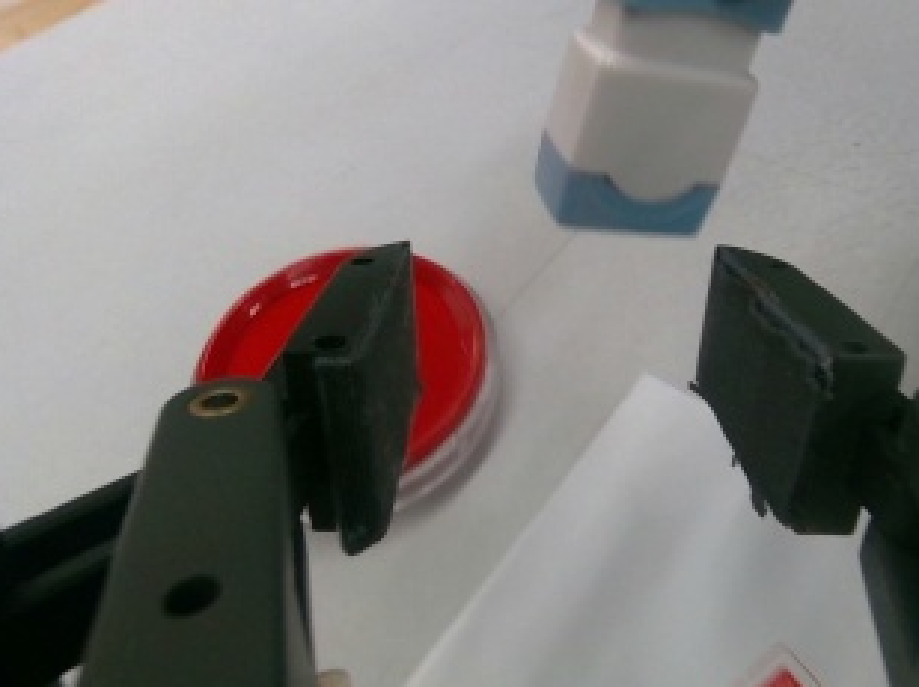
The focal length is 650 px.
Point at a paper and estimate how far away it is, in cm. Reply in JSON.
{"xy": [658, 605], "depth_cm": 14.1}
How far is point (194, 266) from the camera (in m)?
0.211
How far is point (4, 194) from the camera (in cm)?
24.0
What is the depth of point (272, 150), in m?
0.246
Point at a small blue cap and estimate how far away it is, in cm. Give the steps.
Position in the image: (584, 200)
Endpoints: (535, 174), (700, 224)
Apparent size = sqrt((700 - 535)**2 + (224 - 174)**2) = 172 px
Actual size ~ 2.6 cm
Depth = focal length * actual size / apparent size = 650 * 2.6 / 172 = 9.8 cm
